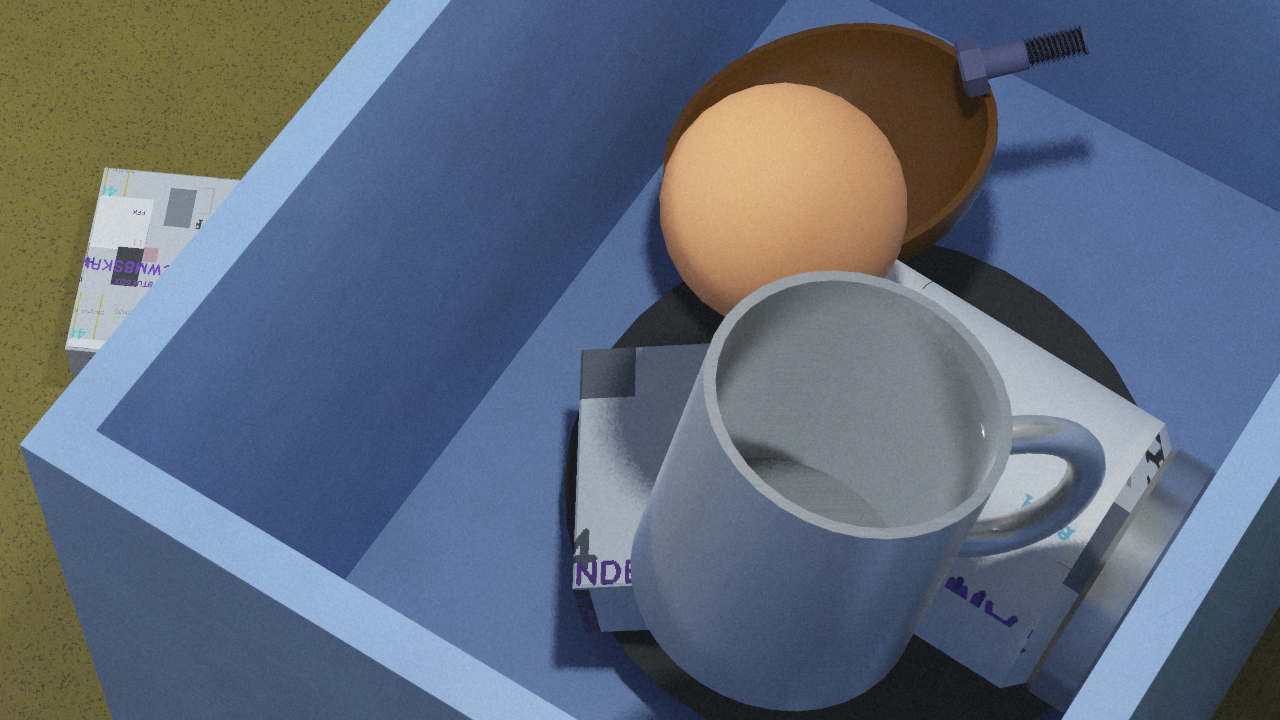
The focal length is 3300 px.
Prompt: Could you estimate how far the point at 835,172 is from the camera? Give it in inches. Digits only.
Response: 33.8

Prompt: Please tell me the depth of the point at 90,669 as seen from the camera. Give it in inches. Digits only.
Response: 39.7

Prompt: What distance is there between the bolt located at 1012,57 and the ball located at 780,193? Give it in inches. Digits only.
Response: 6.9

Prompt: How far back from the lens is the point at 483,524? Give it in inches. Digits only.
Response: 40.5

Prompt: The mug located at 843,446 vs the point at 649,293: is the first one nearer the camera?
Response: yes

Prompt: Please determine whether the ball located at 780,193 is closer to the camera than the bolt located at 1012,57.
Response: yes

